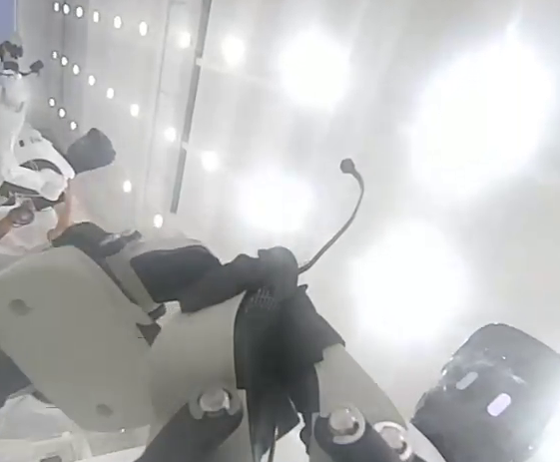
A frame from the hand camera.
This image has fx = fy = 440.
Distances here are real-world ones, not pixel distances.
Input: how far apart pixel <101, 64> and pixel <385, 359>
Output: 5.69 m
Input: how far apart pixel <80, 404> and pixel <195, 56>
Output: 6.43 m
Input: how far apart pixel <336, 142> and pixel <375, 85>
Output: 0.64 m
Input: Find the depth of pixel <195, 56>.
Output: 6.13 m
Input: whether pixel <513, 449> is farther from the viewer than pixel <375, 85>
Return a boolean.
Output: false
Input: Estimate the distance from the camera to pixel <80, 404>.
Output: 0.16 m
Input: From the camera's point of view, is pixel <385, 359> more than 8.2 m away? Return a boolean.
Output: false
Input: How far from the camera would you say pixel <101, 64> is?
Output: 6.87 m
